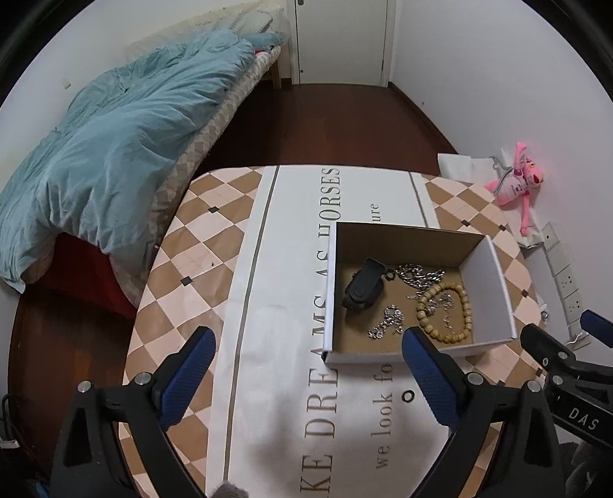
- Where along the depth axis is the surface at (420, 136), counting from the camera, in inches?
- 52.4in
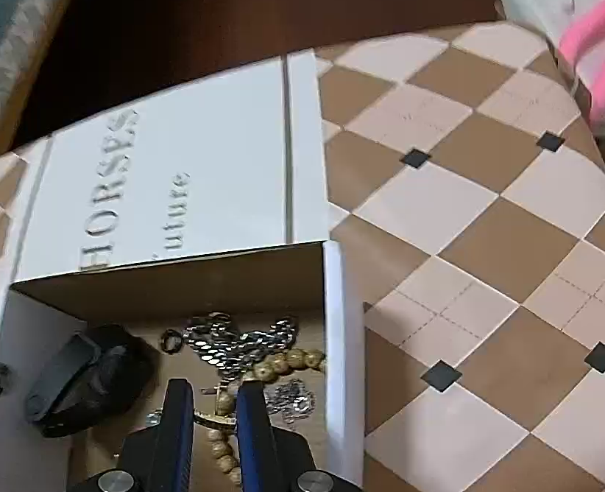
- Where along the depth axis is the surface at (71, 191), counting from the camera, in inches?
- 12.8in
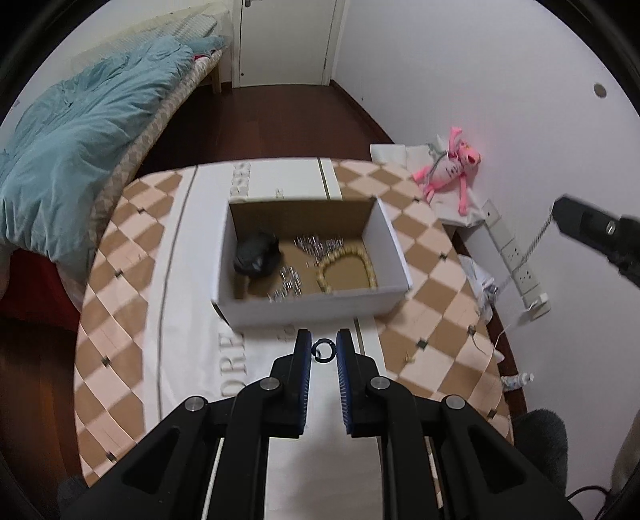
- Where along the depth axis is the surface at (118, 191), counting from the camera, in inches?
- 15.1in
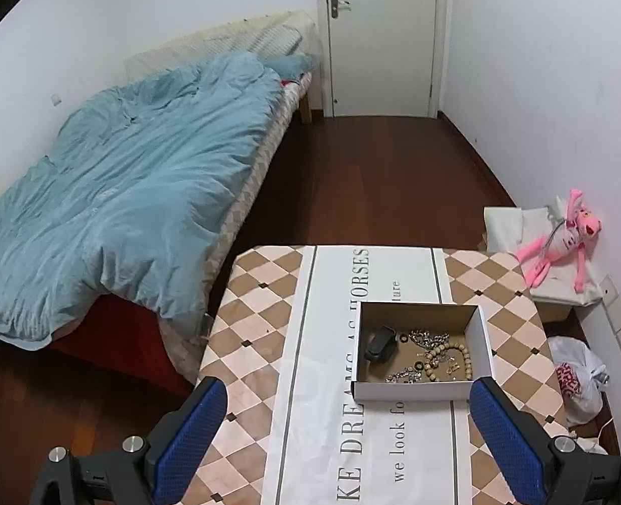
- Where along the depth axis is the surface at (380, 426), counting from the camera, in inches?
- 13.8in
